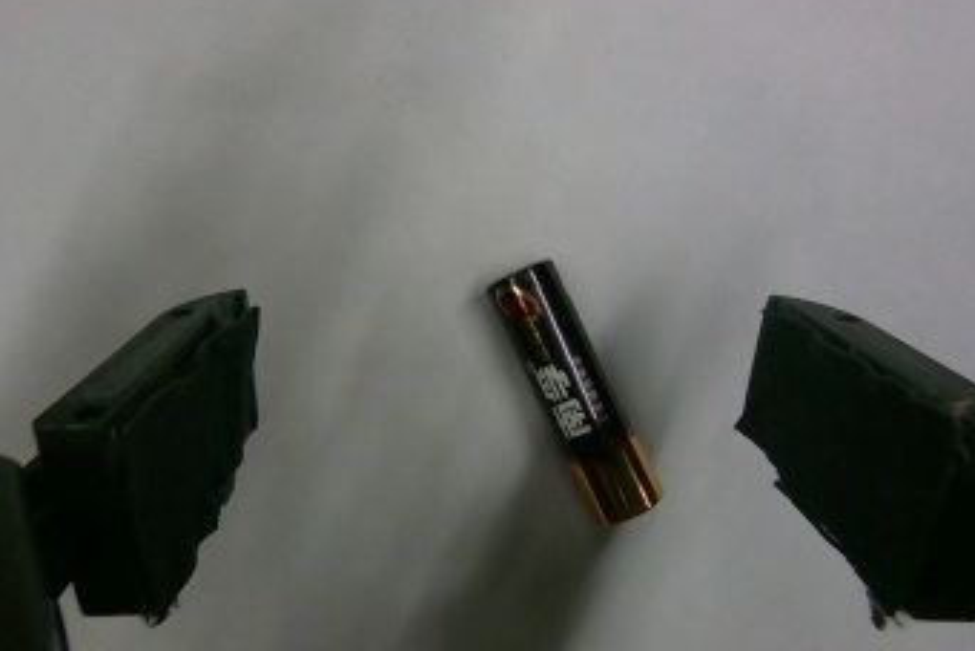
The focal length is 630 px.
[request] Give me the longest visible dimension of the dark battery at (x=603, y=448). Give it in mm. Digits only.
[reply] 48
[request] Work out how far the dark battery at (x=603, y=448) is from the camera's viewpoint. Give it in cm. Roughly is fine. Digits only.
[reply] 11
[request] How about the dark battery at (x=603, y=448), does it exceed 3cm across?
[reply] no
